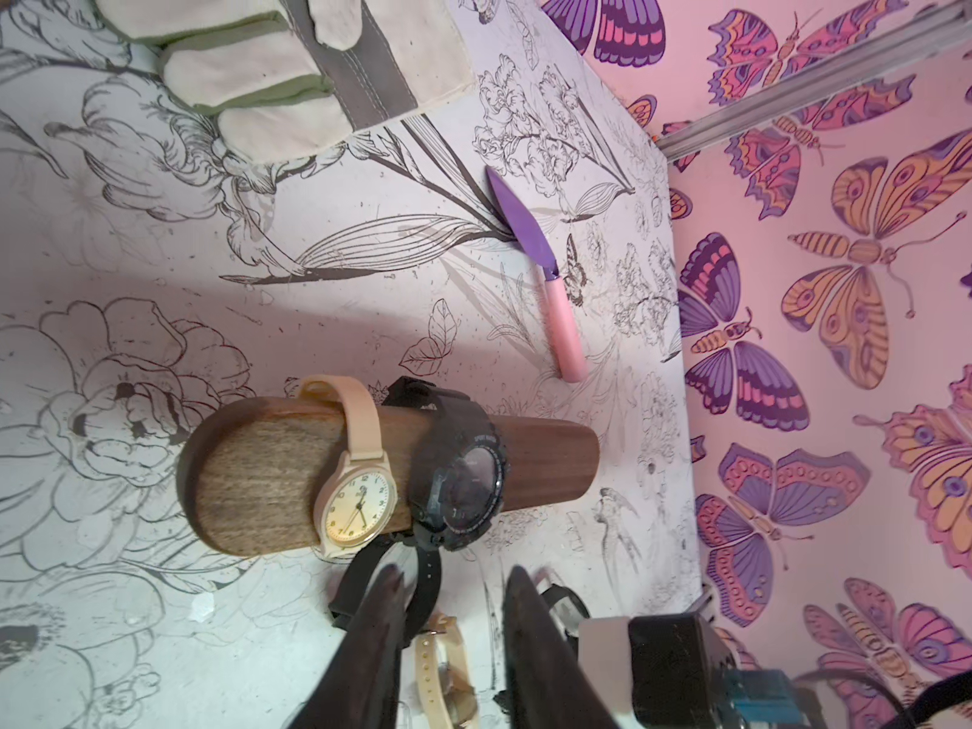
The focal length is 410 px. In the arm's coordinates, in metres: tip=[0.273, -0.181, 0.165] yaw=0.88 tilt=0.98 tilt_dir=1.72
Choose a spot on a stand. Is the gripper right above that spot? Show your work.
Stand: at (260, 481)
Where the gripper would land: (318, 540)
Gap right in the picture ≈ -0.020 m
Gap up in the picture ≈ 0.020 m
Picture right, in the arm's axes = (cos(yaw), sin(yaw)) = (cos(0.88), sin(0.88)) = (0.637, 0.771)
Picture up, in the arm's axes = (-sin(yaw), cos(yaw)) = (-0.771, 0.637)
Move = gap right × picture right + gap up × picture up = -0.020 × (0.637, 0.771) + 0.020 × (-0.771, 0.637) = (-0.028, -0.003) m
New position = tip + move = (0.273, -0.181) + (-0.028, -0.003) = (0.245, -0.184) m
Length of the move = √((-0.028)² + (-0.003)²) = 0.028 m
Lined up (within 0.02 m)? 0.028 ≥ 0.02, so no
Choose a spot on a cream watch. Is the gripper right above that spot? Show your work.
Cream watch: at (358, 506)
Where the gripper would land: (318, 540)
Gap right in the picture ≈ 0.014 m
Gap up in the picture ≈ 0.010 m
Picture right, in the arm's axes = (cos(yaw), sin(yaw)) = (cos(0.88), sin(0.88)) = (0.637, 0.771)
Picture up, in the arm's axes = (-sin(yaw), cos(yaw)) = (-0.771, 0.637)
Move = gap right × picture right + gap up × picture up = 0.014 × (0.637, 0.771) + 0.010 × (-0.771, 0.637) = (0.001, 0.017) m
New position = tip + move = (0.273, -0.181) + (0.001, 0.017) = (0.274, -0.164) m
Length of the move = √(0.001² + 0.017²) = 0.017 m
Lined up (within 0.02 m)? 0.017 < 0.02, so yes
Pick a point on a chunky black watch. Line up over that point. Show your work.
Chunky black watch: at (462, 493)
Where the gripper would land: (318, 540)
Gap right in the picture ≈ 0.059 m
Gap up in the picture ≈ 0.011 m
Picture right, in the arm's axes = (cos(yaw), sin(yaw)) = (cos(0.88), sin(0.88)) = (0.637, 0.771)
Picture up, in the arm's axes = (-sin(yaw), cos(yaw)) = (-0.771, 0.637)
Move = gap right × picture right + gap up × picture up = 0.059 × (0.637, 0.771) + 0.011 × (-0.771, 0.637) = (0.029, 0.052) m
New position = tip + move = (0.273, -0.181) + (0.029, 0.052) = (0.302, -0.129) m
Length of the move = √(0.029² + 0.052²) = 0.060 m
Lined up before the move (within 0.02 m)? 0.060 ≥ 0.02, so no
